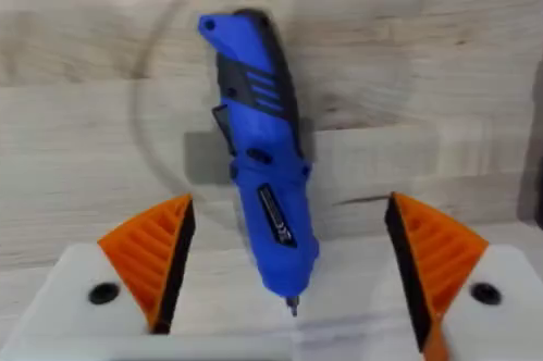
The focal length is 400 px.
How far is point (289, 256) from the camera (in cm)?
28.3
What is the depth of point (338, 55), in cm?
28.6
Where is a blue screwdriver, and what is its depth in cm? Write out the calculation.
Position in the image: (256, 113)
Edges: (230, 169), (302, 154)
Size in the image = sqrt((302 - 230)**2 + (169 - 154)**2) = 74 px
Physical size ~ 5.1 cm
Distance = focal length * physical size / size in the image = 400 * 5.1 / 74 = 27.6 cm
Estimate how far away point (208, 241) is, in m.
0.32
